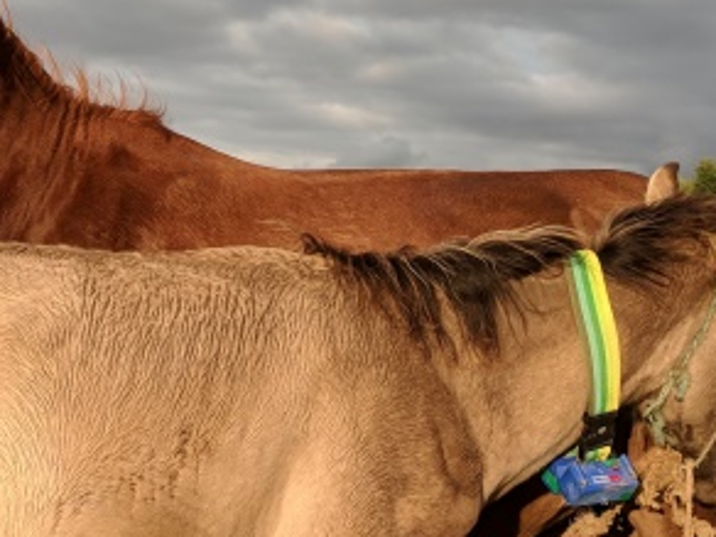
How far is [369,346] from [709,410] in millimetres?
1295

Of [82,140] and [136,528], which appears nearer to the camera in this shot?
[136,528]

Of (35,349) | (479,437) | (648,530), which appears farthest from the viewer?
(648,530)

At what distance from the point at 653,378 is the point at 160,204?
5.51 feet

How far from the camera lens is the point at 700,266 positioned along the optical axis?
4.11m

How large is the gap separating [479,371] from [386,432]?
45cm

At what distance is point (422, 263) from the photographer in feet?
12.2

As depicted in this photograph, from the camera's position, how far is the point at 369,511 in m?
3.20

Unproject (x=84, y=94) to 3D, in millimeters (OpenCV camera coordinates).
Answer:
(-953, -600, 4334)

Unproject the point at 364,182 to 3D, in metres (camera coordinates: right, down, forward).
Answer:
(0.01, -0.31, 4.63)

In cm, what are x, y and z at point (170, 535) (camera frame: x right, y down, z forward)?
(-47, 66, 304)

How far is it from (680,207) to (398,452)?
4.81ft

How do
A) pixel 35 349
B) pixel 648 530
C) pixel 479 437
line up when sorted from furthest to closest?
pixel 648 530 > pixel 479 437 > pixel 35 349

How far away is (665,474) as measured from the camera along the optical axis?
13.6 ft

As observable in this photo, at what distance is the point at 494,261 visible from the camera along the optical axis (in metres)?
3.81

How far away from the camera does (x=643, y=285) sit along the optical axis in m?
4.00

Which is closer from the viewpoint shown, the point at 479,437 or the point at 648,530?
the point at 479,437

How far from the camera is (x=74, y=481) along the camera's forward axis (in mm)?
2935

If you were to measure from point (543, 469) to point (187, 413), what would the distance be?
51.4 inches

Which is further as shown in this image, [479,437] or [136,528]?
[479,437]

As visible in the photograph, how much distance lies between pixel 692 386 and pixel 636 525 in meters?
1.17

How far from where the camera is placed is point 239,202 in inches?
166

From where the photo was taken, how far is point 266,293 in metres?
3.40
